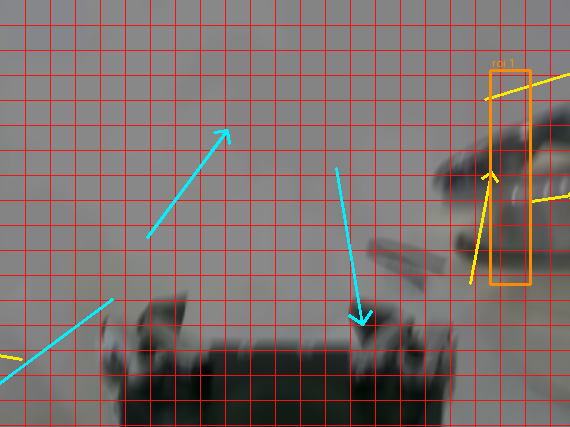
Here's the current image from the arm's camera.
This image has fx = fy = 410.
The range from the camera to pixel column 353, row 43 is 68 cm.
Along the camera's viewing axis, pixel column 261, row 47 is 65 cm out.
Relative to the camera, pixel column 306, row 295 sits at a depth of 70 cm.
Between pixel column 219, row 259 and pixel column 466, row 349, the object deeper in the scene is pixel column 219, row 259.
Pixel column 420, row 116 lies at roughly 71 cm from the camera.
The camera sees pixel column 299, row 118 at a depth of 68 cm.
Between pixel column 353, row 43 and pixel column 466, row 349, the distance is 48 cm.
